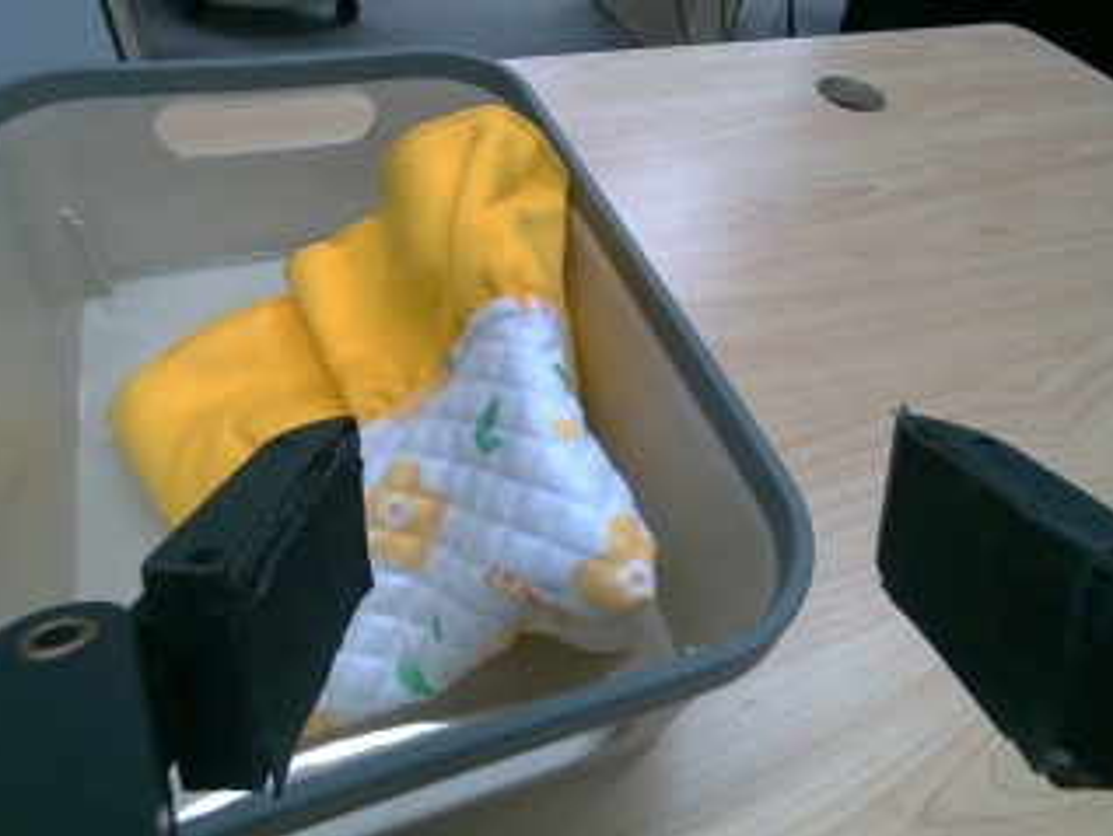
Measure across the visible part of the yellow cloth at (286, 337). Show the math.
Actual size: about 17.1 cm
Opposite edges: (118, 436), (565, 175)
Size in the image = sqrt((565 - 118)^2 + (436 - 175)^2) = 518 px
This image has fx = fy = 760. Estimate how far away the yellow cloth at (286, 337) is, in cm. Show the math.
Distance = focal length * actual size / size in the image = 760 * 17.1 / 518 = 25.1 cm
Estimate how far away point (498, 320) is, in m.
0.21
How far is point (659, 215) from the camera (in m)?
0.40
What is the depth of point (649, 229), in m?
0.39
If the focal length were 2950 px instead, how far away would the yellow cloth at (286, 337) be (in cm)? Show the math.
Distance = focal length * actual size / size in the image = 2950 * 17.1 / 518 = 97.4 cm
